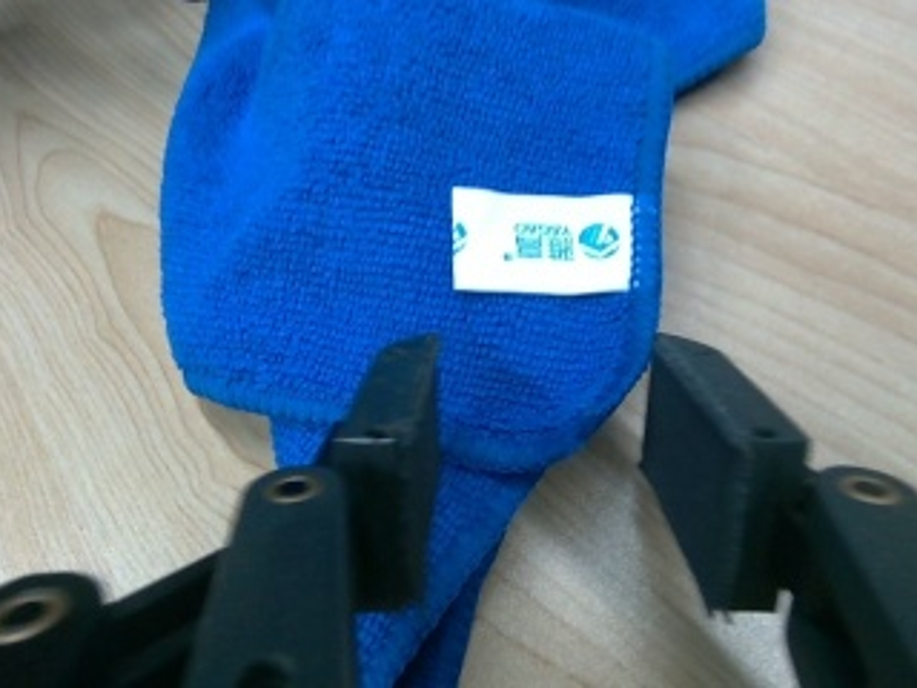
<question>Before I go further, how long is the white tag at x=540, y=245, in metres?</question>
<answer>approx. 0.036 m</answer>
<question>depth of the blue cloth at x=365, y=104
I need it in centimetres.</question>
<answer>approx. 13.1 cm</answer>
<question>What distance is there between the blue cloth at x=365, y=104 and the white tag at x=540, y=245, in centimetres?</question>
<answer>approx. 4.7 cm</answer>
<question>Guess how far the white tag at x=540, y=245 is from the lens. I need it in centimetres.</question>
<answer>approx. 12.8 cm</answer>
